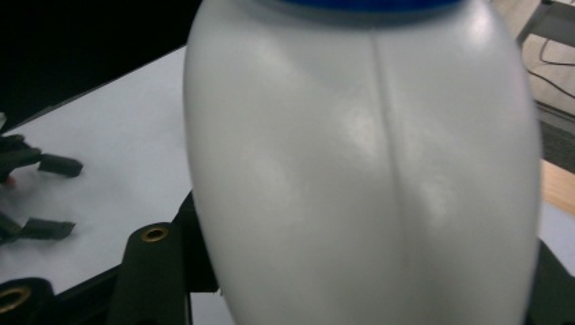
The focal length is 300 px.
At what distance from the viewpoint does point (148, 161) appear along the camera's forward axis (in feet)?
1.25

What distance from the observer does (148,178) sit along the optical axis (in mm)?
366

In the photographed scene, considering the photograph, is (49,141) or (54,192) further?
(49,141)

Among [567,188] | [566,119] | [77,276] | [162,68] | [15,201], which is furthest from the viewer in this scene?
[566,119]

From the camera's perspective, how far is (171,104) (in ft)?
1.46

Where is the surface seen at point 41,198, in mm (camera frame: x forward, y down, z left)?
(349, 42, 293)

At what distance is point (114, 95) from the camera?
1.495 ft

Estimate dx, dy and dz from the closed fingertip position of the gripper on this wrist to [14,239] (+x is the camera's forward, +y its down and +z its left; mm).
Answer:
(166, 64, 267)

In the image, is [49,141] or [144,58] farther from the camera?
[144,58]

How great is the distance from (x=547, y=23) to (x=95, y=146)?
1721mm

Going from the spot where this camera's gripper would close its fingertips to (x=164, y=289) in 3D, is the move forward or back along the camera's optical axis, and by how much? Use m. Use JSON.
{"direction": "back", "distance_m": 0.053}

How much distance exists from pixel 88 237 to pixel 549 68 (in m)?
2.14

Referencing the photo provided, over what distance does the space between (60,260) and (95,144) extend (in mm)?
159

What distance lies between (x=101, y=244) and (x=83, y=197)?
7.2cm

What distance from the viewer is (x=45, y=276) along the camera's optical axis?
0.30 m

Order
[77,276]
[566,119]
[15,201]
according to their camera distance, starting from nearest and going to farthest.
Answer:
[77,276]
[15,201]
[566,119]

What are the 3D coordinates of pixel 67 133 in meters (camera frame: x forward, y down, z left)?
(0.409, -0.042, 0.307)

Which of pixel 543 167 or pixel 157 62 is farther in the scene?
pixel 157 62

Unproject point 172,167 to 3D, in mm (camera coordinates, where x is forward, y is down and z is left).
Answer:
(374, 5, 144)

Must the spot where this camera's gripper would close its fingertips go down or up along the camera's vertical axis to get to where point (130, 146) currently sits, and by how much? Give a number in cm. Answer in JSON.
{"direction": "up", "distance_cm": 3.0}

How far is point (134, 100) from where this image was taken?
0.45 meters

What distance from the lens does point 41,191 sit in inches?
13.97

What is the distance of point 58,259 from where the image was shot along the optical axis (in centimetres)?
30.7

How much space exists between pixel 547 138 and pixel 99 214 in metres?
1.64

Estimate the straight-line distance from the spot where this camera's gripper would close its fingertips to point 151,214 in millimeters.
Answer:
282

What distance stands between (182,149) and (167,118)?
0.223ft

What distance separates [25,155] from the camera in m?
0.32
